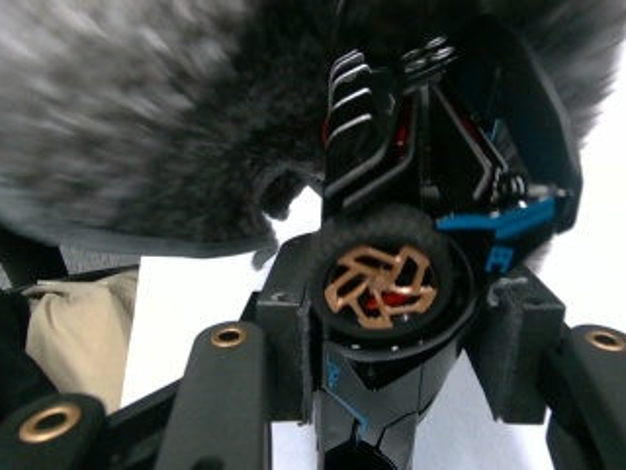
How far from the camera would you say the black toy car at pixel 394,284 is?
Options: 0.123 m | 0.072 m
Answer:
0.072 m
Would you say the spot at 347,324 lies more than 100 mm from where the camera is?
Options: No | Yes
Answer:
No
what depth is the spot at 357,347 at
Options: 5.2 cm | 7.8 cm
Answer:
7.8 cm
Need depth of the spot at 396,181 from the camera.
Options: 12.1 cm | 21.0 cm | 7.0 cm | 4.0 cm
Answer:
7.0 cm
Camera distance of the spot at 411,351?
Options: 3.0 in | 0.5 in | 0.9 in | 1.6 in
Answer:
3.0 in
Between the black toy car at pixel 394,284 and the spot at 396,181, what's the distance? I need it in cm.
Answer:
1.8 cm.
